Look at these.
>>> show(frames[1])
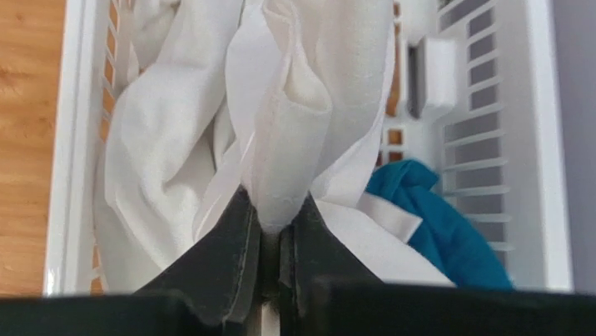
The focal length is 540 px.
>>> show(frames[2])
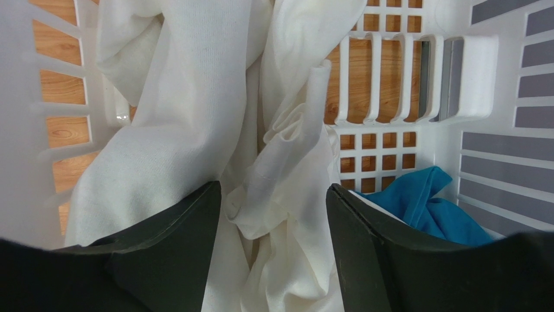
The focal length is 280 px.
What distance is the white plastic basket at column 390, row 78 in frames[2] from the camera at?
Approximately 9.4 in.
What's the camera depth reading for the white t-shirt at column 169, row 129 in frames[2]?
Approximately 4.8 in.
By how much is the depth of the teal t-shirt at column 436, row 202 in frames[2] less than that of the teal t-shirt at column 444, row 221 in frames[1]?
7.8 in.
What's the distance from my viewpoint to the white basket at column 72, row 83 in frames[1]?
Approximately 11.4 in.
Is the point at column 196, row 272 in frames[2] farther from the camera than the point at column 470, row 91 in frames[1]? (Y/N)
N.
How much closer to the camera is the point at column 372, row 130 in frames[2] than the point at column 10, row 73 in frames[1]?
7.0 in.
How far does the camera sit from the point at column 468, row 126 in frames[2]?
Approximately 8.9 in.
